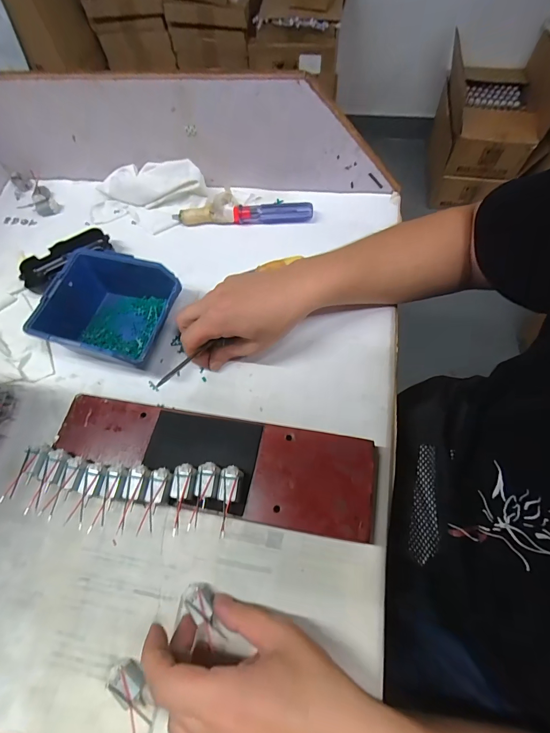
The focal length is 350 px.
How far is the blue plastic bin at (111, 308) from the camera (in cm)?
38.1
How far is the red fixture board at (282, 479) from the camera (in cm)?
31.8
